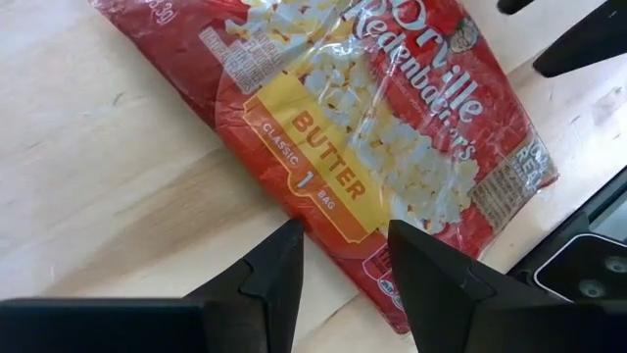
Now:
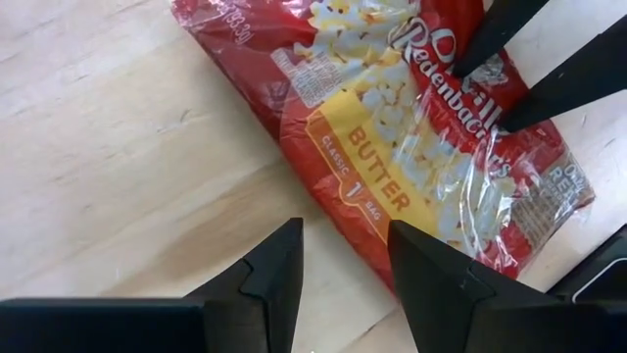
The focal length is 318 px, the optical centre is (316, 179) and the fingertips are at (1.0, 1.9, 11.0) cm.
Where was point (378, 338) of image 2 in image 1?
[343, 323]
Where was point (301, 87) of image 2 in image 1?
[236, 71]
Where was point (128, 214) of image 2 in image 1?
[61, 208]
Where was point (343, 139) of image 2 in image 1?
[287, 126]
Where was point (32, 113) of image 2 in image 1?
out of view
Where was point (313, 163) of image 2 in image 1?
[256, 152]
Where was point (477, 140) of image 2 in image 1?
[440, 122]
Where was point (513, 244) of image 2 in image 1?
[473, 225]
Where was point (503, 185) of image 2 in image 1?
[464, 168]
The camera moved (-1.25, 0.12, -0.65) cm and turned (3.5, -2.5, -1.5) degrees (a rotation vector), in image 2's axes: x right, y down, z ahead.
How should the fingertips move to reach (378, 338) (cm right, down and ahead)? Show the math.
Match in image 1: (343, 323)
Lens distortion: small
With the camera's turn undone = (343, 323) rotated by (-3.5, 2.5, 1.5) degrees = (354, 349)
Disparity in x = 354 - 378 = -24 px
Pixels from centre = 354 - 316 = 38 px
Depth = (focal length · move right - pixels from centre · move ahead) / disparity = (318 · (-1.25) - 38 · (-0.65)) / (-24) = (-397.5 - (-24.7)) / (-24) = -372.8 / (-24) = 15.5 cm
Right of the camera = (x - centre x) · depth / focal length = (378 - 316) · 15.5 / 318 = 3.0 cm
Down from the camera = (y - centre y) · depth / focal length = (338 - 179) · 15.5 / 318 = 7.8 cm
Offset = (right, down, depth) - fingertips = (3.0, 7.8, 15.5) - (1.0, 1.9, 11.0) = (2.0, 5.9, 4.5) cm
Between the fingers? no
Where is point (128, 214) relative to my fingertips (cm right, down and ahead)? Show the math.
Match in image 1: (61, 208)
Lens distortion: small
With the camera's turn undone = (61, 208) rotated by (-3.5, 2.5, 1.5) degrees = (81, 220)
Disparity in x = 81 - 128 = -47 px
Pixels from centre = 81 - 316 = -235 px
Depth = (focal length · move right - pixels from centre · move ahead) / disparity = (318 · (-1.25) - (-235) · (-0.65)) / (-47) = (-397.5 - 152.75) / (-47) = -550.25 / (-47) = 11.7 cm
Right of the camera = (x - centre x) · depth / focal length = (128 - 316) · 11.7 / 318 = -6.9 cm
Down from the camera = (y - centre y) · depth / focal length = (214 - 179) · 11.7 / 318 = 1.3 cm
Offset = (right, down, depth) - fingertips = (-6.9, 1.3, 11.7) - (1.0, 1.9, 11.0) = (-7.9, -0.6, 0.7) cm
Between the fingers? no
